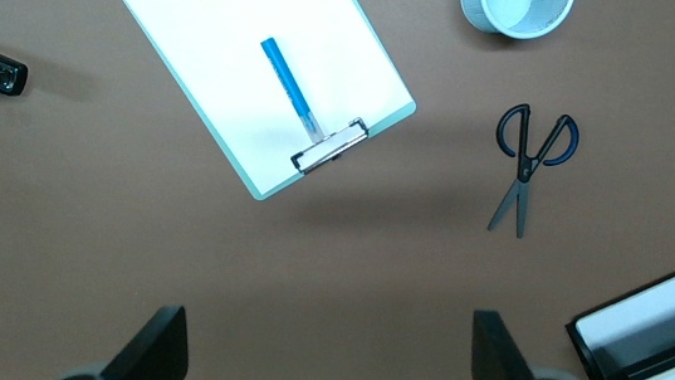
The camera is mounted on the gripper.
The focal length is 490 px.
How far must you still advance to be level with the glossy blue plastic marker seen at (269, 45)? 38.9 centimeters ahead.
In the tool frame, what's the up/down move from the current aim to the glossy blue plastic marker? Approximately 12.5 centimeters up.
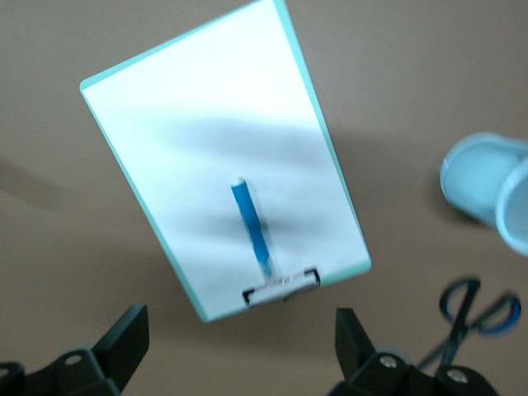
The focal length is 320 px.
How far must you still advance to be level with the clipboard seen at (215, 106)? 18.2 centimeters ahead.
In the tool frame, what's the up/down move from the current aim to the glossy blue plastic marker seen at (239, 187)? Approximately 5.1 centimeters up.
